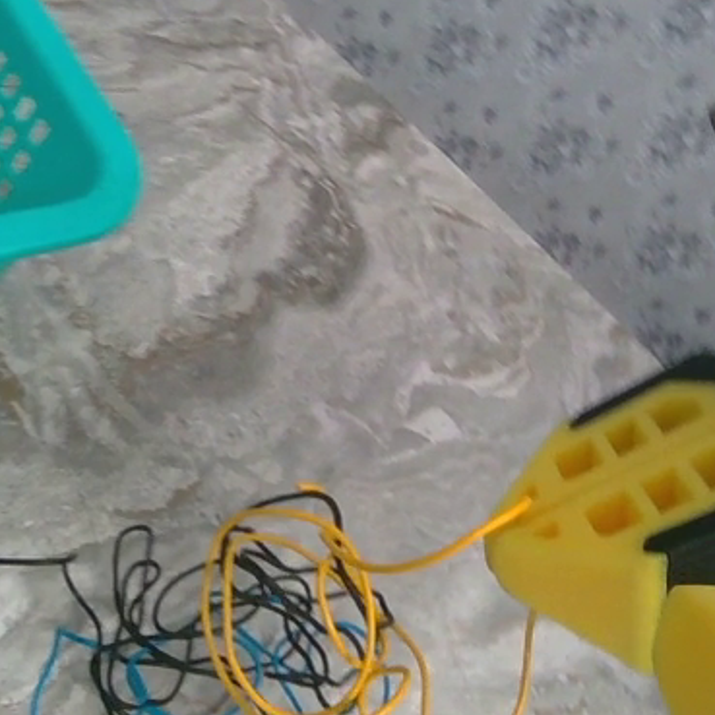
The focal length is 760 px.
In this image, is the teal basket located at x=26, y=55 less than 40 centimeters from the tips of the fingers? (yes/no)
Yes
